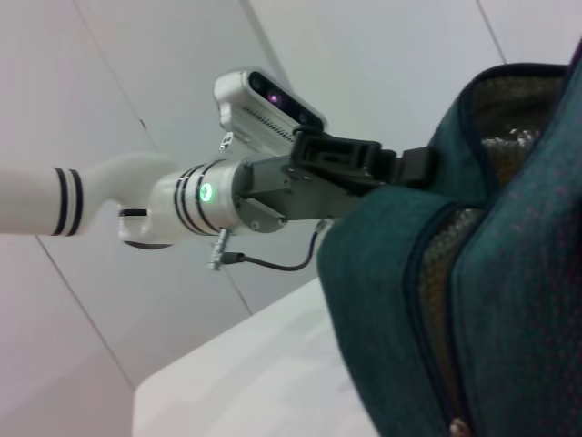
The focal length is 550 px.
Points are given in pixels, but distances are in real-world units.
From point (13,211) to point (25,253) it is 97.7 centimetres.
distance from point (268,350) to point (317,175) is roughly 36.2 centimetres
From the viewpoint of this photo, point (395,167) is 31.8 centimetres away.
